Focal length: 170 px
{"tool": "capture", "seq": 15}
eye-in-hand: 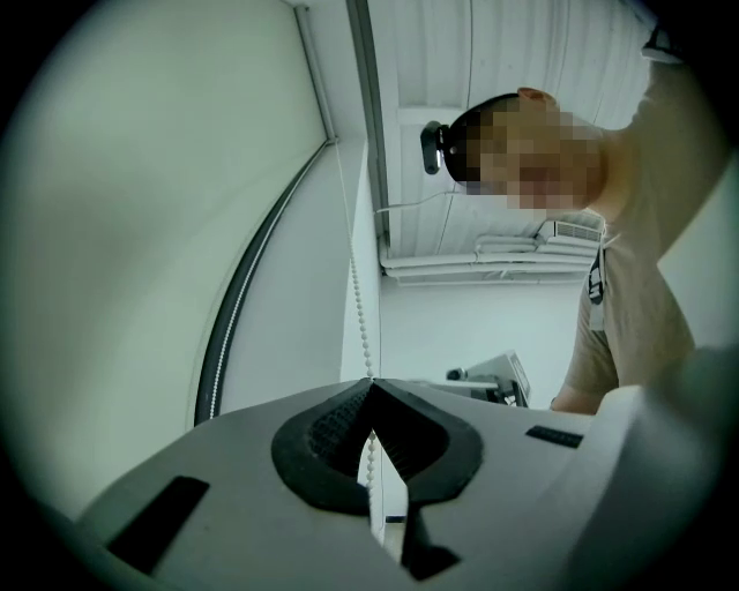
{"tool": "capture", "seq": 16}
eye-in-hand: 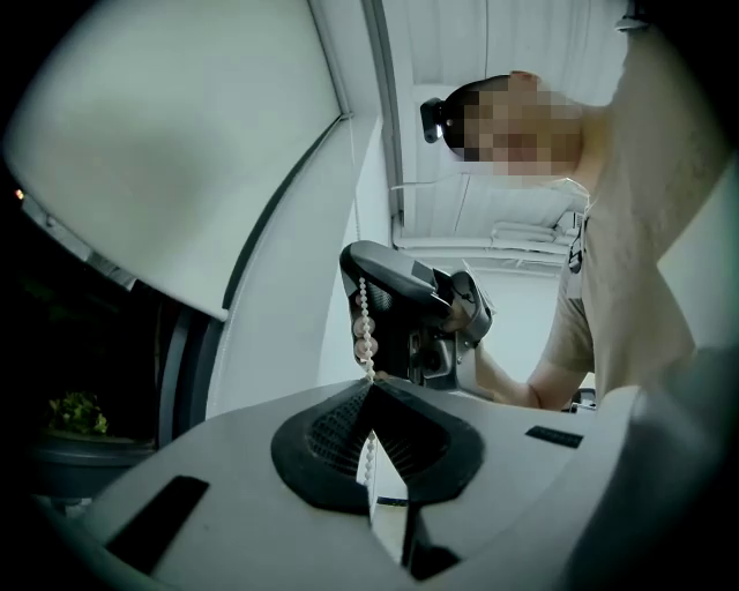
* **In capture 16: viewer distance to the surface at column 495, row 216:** 158 cm
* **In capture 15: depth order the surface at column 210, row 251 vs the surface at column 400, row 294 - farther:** the surface at column 400, row 294
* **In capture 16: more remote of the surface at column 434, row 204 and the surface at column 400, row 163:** the surface at column 434, row 204
